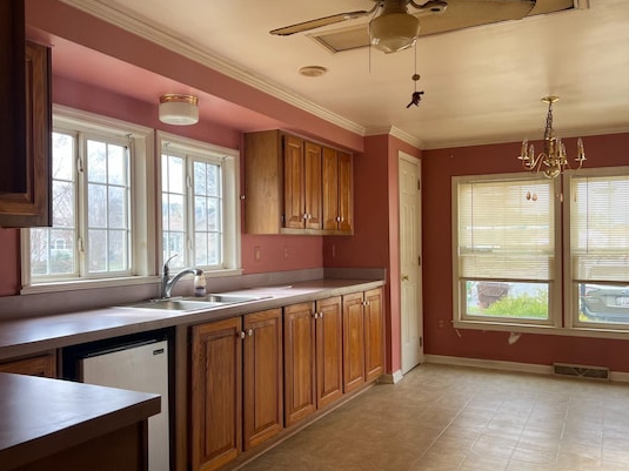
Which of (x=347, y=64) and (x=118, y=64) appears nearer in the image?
(x=118, y=64)

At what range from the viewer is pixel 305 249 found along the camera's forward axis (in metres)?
5.01

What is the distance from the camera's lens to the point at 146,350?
7.96 feet

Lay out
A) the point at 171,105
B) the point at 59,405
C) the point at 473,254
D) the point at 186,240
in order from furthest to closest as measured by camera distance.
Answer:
the point at 473,254
the point at 186,240
the point at 171,105
the point at 59,405

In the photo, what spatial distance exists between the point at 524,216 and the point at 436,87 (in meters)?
2.32

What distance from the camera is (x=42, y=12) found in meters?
2.13

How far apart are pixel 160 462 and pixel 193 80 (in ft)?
6.35

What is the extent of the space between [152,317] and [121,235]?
917 mm

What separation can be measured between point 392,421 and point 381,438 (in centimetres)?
38

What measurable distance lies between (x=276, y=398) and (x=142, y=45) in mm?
2173

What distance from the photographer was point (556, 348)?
535 cm

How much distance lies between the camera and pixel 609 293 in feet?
17.0

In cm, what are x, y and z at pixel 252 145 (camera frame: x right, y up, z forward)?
(-47, 69, 412)

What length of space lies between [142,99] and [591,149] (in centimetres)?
418

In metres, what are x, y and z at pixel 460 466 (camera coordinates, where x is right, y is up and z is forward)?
(0.84, -1.33, 3.13)

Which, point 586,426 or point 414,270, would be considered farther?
point 414,270

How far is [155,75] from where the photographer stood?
271 cm

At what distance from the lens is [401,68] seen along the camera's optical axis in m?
3.33

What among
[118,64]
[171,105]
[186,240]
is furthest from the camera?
[186,240]

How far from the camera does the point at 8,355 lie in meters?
1.83

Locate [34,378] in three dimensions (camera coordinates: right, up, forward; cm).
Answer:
(-74, -38, 143)

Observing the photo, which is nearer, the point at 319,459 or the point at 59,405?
the point at 59,405

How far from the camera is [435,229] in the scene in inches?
232
